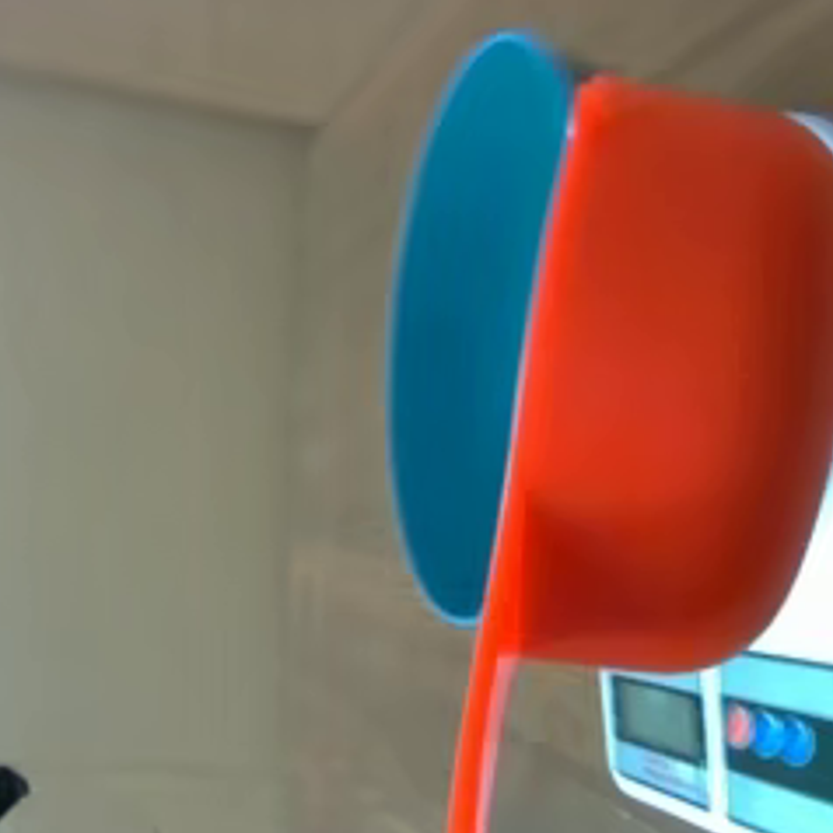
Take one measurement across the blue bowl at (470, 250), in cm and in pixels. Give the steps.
Actual size ≈ 16.5 cm
Edge pixels: (414, 576), (511, 35)
Size in the image = sqrt((511 - 414)^2 + (576 - 35)^2) = 550 px
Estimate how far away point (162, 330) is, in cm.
103.1
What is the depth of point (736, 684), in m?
0.343
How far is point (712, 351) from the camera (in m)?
0.104
